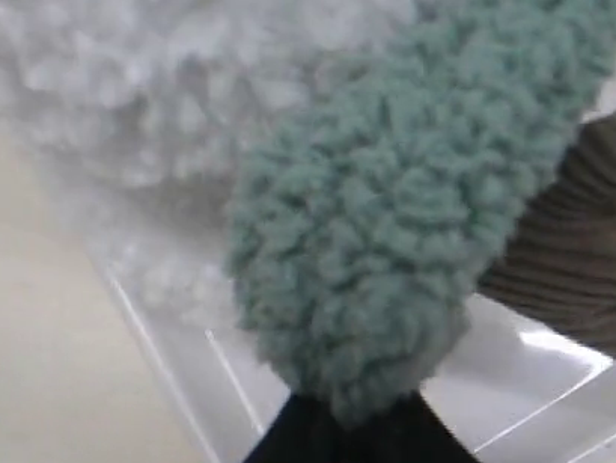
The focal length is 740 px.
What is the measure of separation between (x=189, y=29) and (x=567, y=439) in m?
0.18

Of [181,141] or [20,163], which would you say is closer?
[181,141]

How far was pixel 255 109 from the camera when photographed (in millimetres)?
102

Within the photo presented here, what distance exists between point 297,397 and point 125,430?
0.16 metres

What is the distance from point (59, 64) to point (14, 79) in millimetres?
12

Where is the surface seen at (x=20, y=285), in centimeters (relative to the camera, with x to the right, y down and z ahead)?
(-10.2, 1.9, 26.7)

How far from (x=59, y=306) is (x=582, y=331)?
0.623ft

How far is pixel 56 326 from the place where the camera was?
26.1 cm

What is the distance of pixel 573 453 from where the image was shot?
22.4 centimetres

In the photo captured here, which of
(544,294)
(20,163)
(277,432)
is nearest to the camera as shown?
(277,432)

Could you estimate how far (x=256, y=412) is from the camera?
0.795 ft

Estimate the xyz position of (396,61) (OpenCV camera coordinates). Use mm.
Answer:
(12, -22, 97)

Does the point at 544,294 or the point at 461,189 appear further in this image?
the point at 544,294

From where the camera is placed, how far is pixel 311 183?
100 mm

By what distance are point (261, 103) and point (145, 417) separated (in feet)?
0.57

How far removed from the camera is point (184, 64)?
98mm

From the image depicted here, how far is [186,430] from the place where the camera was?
0.801ft

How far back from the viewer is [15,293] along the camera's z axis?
26.7 centimetres

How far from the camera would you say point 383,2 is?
95 mm

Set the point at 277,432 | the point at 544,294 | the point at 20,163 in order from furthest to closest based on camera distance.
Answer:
the point at 20,163 → the point at 544,294 → the point at 277,432

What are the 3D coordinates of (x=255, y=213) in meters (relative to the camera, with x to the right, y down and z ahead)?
(-0.008, -0.003, 0.106)

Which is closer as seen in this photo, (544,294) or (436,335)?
(436,335)
